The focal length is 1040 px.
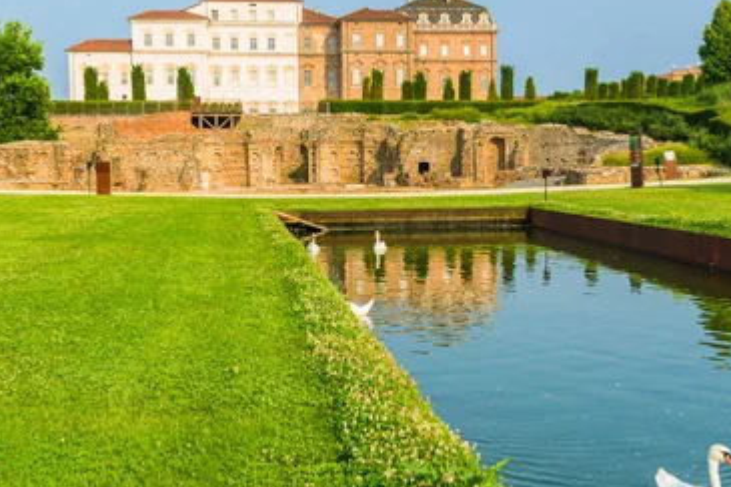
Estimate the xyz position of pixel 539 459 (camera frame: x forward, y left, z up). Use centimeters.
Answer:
(877, -148, -183)

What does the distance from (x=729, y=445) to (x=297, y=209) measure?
25664mm

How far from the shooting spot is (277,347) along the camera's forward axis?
9731 millimetres

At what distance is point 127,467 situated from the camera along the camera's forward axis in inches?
246

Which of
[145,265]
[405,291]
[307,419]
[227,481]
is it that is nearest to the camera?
[227,481]

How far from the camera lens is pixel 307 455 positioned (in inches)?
253

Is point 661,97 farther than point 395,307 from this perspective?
Yes

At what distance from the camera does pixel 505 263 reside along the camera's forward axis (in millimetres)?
23691

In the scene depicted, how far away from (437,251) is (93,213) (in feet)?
30.1

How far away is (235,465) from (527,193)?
116ft

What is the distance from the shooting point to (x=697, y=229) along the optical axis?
22017 mm

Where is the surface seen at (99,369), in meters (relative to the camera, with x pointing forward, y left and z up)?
(8.75, 2.20, -1.04)

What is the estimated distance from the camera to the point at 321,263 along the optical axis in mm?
24120

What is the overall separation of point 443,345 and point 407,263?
10022mm

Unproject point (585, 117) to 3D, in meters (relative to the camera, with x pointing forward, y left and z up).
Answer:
(64.35, -13.78, 7.90)

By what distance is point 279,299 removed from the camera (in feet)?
41.5

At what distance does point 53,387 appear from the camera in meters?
8.13

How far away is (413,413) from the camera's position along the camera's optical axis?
7.15 meters

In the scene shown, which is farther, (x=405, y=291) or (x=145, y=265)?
(x=405, y=291)

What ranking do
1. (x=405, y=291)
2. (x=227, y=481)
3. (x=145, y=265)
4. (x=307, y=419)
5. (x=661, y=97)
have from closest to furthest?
(x=227, y=481)
(x=307, y=419)
(x=145, y=265)
(x=405, y=291)
(x=661, y=97)

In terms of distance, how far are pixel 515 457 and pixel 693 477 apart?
148cm

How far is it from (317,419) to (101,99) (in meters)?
73.0
